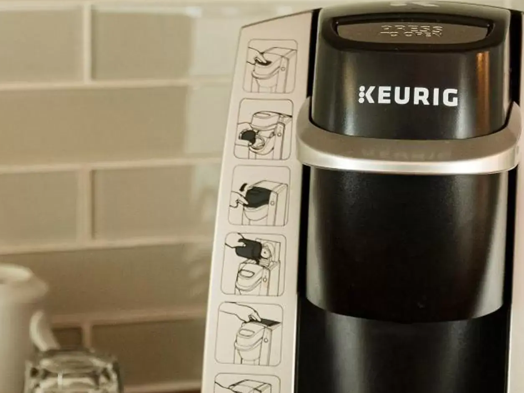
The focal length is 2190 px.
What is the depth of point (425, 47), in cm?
87.4
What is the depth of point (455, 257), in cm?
87.2
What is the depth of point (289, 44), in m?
0.952
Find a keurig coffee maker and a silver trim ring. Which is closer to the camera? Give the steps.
Keurig coffee maker: at (409, 342), depth ≈ 94.9 cm
Silver trim ring: at (408, 150), depth ≈ 86.0 cm
Compare the depths: 86.0 < 94.9
Closer: silver trim ring
